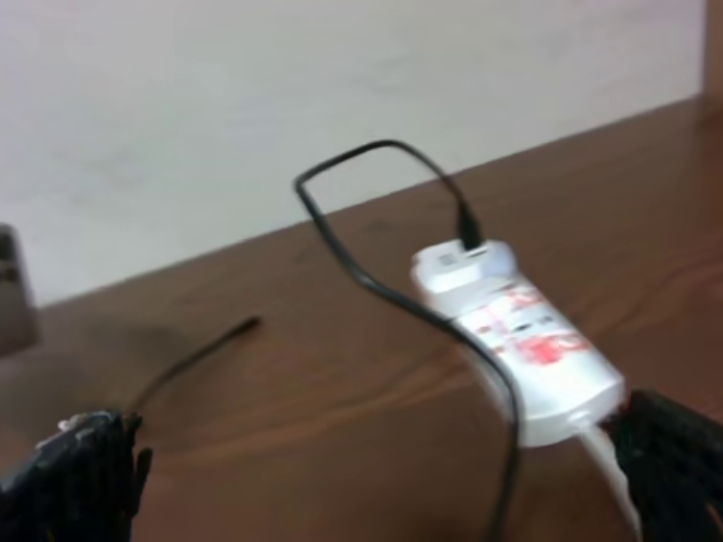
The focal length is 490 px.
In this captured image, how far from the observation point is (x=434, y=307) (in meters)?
0.36

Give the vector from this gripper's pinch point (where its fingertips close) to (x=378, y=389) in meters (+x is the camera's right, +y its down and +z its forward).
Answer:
(0.012, 0.048, 0.248)

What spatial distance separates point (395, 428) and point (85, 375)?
31.6 centimetres

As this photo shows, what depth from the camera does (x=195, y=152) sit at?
0.56 meters

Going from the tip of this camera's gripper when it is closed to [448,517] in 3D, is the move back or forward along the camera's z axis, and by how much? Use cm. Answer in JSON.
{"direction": "forward", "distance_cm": 15.7}

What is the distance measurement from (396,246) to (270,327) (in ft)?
0.51

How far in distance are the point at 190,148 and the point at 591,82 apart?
0.49m

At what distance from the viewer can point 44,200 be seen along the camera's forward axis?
56.0cm

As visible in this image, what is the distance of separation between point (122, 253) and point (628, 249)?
555 millimetres

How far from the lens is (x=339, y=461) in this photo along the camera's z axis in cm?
29.9

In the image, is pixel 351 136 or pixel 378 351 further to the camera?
pixel 351 136

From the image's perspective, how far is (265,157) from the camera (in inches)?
22.86

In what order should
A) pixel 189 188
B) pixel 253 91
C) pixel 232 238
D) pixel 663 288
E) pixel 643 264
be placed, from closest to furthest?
pixel 663 288, pixel 643 264, pixel 253 91, pixel 189 188, pixel 232 238

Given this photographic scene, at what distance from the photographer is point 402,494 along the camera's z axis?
0.27 metres

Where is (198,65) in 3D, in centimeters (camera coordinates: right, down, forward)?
(-17.6, -22.2, 52.3)

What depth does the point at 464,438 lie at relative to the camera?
28.9cm

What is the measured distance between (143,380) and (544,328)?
1.090 feet

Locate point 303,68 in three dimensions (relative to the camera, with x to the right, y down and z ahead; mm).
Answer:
(-64, -225, 541)

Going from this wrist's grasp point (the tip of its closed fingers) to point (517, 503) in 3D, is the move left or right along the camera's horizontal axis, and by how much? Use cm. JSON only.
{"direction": "right", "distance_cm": 7.9}

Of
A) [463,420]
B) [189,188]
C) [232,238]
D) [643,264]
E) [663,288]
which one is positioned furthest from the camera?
[232,238]

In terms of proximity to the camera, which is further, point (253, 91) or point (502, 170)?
point (502, 170)

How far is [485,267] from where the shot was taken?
340 mm

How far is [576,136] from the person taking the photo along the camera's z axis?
0.62m

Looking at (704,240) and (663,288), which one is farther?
(704,240)

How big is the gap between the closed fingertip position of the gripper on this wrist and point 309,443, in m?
0.24

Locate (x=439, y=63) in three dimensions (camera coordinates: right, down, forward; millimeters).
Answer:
(90, -240, 563)

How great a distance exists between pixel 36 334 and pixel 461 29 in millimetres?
509
